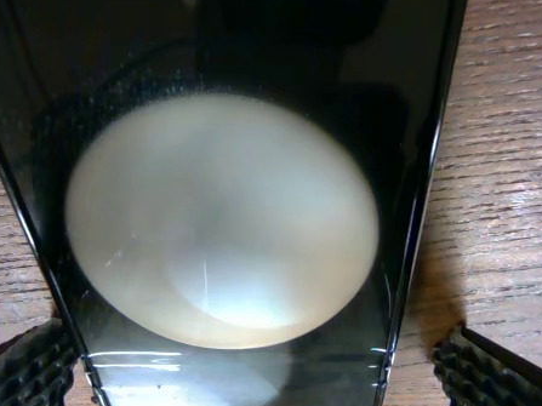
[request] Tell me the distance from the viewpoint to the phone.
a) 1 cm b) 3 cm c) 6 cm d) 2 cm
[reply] c
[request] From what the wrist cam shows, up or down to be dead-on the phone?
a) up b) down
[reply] a
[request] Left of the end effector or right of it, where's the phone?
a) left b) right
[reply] a
